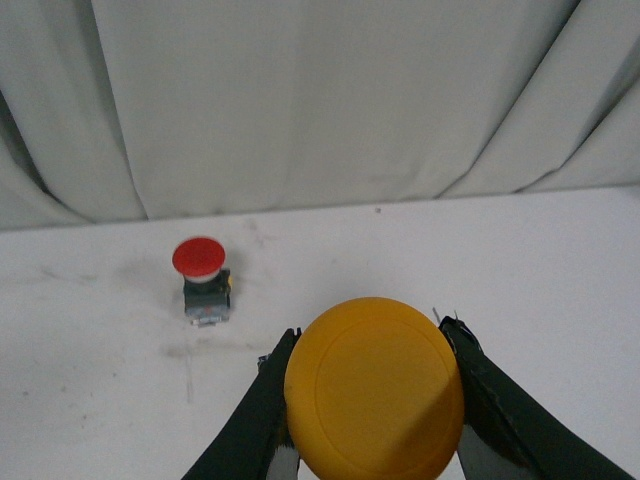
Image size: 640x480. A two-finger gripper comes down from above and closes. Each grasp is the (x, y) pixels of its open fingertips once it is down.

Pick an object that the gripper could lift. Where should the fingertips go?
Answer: [[165, 277], [240, 279]]

